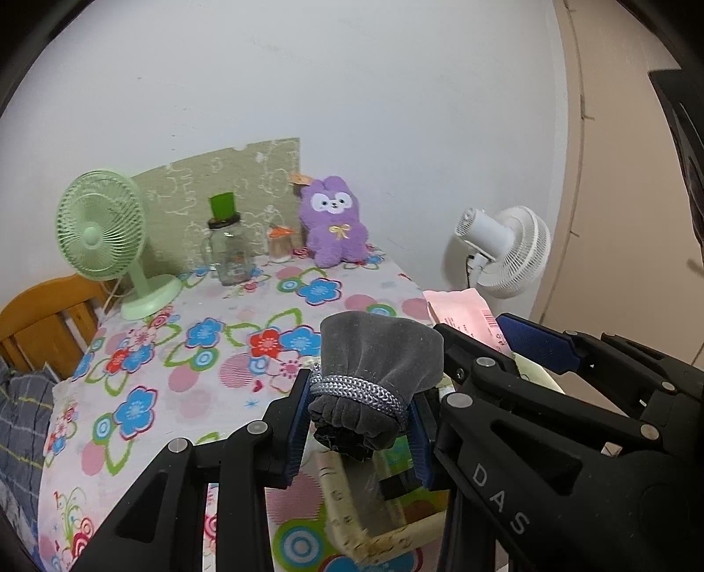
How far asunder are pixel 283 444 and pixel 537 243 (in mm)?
724

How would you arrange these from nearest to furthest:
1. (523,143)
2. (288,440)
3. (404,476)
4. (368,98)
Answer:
(288,440) < (404,476) < (368,98) < (523,143)

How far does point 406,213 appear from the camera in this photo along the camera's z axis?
728mm

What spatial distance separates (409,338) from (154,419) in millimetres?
344

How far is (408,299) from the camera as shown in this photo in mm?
461

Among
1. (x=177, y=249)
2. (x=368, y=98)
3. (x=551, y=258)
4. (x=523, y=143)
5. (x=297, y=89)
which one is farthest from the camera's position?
(x=551, y=258)

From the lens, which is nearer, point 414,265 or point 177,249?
point 177,249

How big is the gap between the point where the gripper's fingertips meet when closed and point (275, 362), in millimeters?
244

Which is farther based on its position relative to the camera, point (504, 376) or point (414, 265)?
point (414, 265)

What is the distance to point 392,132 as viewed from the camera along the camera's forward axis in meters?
0.59

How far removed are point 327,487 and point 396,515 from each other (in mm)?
74

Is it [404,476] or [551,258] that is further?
[551,258]

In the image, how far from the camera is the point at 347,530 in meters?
0.11

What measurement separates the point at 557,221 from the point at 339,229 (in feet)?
3.24

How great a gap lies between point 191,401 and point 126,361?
189 millimetres

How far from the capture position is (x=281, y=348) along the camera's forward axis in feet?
1.21

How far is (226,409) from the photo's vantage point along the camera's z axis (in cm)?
28.1

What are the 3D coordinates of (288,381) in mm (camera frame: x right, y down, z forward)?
(-82, 91, 321)

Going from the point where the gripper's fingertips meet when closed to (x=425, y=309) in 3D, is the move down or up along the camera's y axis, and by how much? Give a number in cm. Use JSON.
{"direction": "up", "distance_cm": 3.2}

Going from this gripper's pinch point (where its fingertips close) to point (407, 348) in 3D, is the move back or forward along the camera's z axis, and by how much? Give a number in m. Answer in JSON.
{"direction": "back", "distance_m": 0.030}

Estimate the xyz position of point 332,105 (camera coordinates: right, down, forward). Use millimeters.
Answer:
(-52, -477, 509)

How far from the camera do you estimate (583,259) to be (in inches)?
31.61

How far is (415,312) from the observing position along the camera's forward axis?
0.43m

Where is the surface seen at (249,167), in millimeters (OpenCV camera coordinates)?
(-244, -325, 534)

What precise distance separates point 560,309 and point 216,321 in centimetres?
129.4

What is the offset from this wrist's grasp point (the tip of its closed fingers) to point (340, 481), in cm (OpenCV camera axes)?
(-0.8, 6.6, 0.4)

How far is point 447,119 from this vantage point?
598mm
